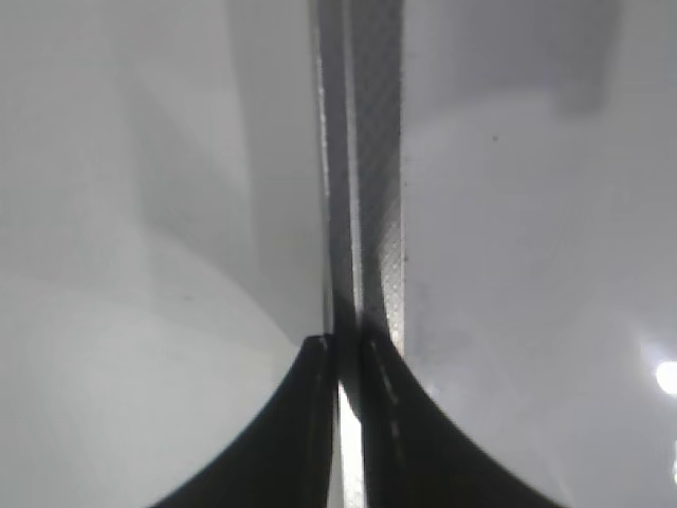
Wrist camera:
> Point column 403, row 429 — depth?
approx. 8.0 cm
> Checking: how far is point column 462, row 468 from my camera right now?
approx. 6.9 cm
> Estimate depth: point column 599, row 243.
approx. 12.1 cm
> distance point column 532, row 162 and point column 417, row 370
approx. 5.6 cm
> quick check: point column 48, row 379 or point column 11, row 137 closer to cam?
point column 11, row 137
> Guess how far point column 532, row 162 is from the lens.
approx. 11.1 cm
